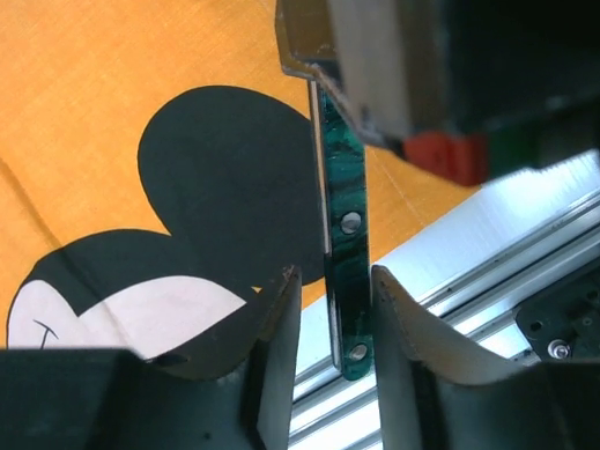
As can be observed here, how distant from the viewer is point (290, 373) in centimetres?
12.6

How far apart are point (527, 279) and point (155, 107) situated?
0.931 ft

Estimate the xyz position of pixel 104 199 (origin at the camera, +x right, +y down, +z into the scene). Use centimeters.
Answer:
(-14.6, -1.9, 34.8)

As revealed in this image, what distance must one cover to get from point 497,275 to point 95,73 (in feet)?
1.04

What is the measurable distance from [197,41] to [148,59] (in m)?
0.04

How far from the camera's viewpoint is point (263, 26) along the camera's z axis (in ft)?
0.98

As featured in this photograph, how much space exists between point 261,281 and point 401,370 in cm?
26.1

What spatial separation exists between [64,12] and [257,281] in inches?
9.29

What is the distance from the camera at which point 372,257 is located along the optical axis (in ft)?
1.02

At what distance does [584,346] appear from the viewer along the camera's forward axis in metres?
0.28

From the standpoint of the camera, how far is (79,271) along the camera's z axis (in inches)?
14.30

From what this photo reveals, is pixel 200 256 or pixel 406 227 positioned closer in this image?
pixel 406 227

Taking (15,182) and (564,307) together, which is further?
(15,182)

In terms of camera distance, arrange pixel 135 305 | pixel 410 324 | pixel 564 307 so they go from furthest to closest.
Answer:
pixel 135 305
pixel 564 307
pixel 410 324

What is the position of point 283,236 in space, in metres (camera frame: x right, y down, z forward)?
(-0.011, 0.008, 0.322)

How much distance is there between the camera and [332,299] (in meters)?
0.13

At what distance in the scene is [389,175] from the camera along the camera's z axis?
11.72 inches

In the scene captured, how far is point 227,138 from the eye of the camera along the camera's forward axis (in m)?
0.32

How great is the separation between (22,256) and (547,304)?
0.39m

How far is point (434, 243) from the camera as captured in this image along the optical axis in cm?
30.3

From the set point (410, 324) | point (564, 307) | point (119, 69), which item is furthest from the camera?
point (119, 69)

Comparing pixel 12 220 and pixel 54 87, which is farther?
pixel 12 220

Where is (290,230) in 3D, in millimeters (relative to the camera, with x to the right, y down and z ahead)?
(-6, 4, 320)
